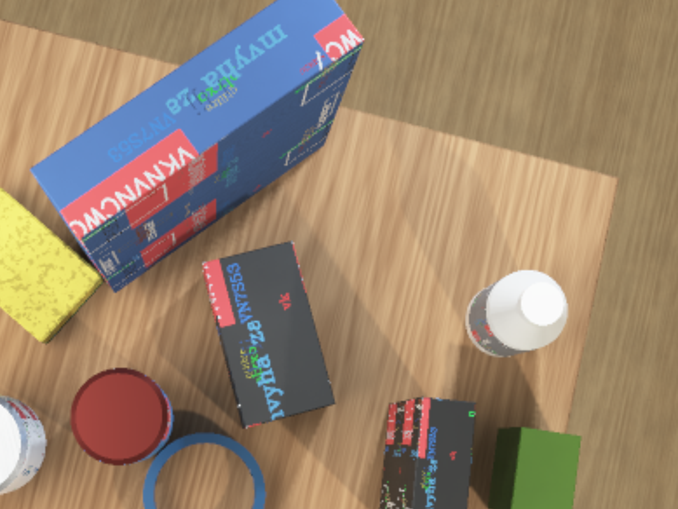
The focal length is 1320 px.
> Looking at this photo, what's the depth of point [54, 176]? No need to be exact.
I'd say 751 mm.
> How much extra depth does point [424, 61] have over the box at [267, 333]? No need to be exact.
Approximately 1045 mm.
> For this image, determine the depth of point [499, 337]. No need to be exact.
It's roughly 959 mm from the lens.
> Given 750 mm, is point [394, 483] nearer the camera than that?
no
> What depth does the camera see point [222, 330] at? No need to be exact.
956 mm from the camera.
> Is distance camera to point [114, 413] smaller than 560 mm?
no
